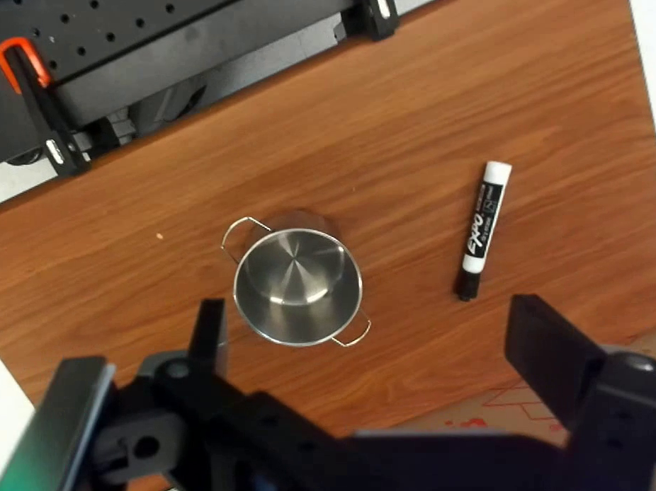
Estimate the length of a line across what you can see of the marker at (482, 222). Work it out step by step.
Actual span ≈ 12.3 cm
Endpoints: (461, 300), (500, 162)
Apparent span = √((500 - 461)² + (300 - 162)²) = 143 px
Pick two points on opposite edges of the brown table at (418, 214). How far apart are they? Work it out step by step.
Actual span ≈ 59.8 cm
Endpoints: (8, 369), (653, 126)
Apparent span = √((653 - 8)² + (369 - 126)²) = 689 px
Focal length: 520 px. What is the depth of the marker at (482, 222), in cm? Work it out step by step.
Depth = focal length · actual span / apparent span = 520 · 12.3 / 143 = 44.7 cm
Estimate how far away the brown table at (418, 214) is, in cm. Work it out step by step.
Depth = focal length · actual span / apparent span = 520 · 59.8 / 689 = 45.1 cm
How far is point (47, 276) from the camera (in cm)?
45.6
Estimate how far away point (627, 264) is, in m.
0.464
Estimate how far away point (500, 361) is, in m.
0.495
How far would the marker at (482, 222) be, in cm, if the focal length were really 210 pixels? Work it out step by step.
Depth = focal length · actual span / apparent span = 210 · 12.3 / 143 = 18.1 cm
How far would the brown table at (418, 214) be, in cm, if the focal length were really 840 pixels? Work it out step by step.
Depth = focal length · actual span / apparent span = 840 · 59.8 / 689 = 72.9 cm
